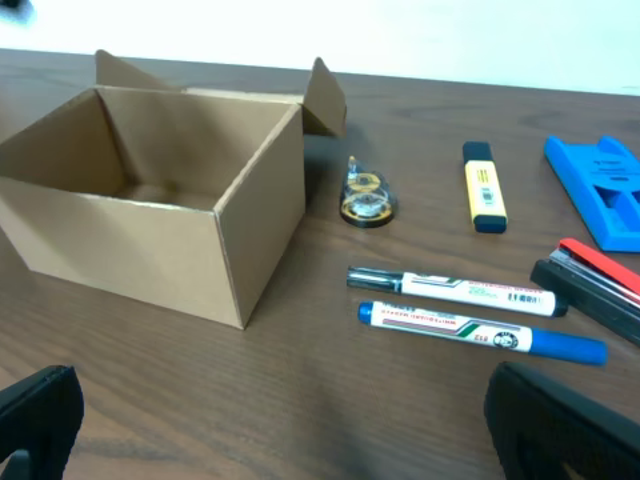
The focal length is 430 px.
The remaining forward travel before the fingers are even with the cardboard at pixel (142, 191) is 330 mm.
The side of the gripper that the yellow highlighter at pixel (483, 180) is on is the right.
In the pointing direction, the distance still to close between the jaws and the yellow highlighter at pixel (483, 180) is 284 mm.
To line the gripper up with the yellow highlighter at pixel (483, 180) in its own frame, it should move 173 mm to the right and 37 mm down.
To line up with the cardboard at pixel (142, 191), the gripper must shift left.
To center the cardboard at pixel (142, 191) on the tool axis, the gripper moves 136 mm to the left and 63 mm down.
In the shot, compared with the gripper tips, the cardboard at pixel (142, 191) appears higher.
